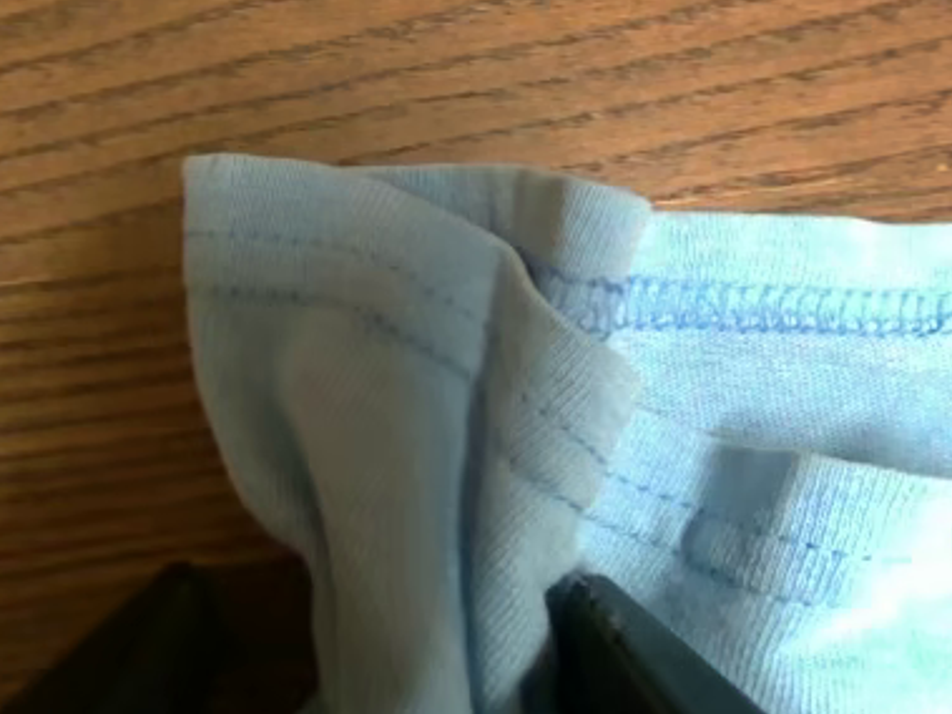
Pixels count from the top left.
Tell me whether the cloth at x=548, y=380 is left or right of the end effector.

It's right for the cloth at x=548, y=380.

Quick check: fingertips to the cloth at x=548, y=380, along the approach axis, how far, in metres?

Roughly 0.01 metres.

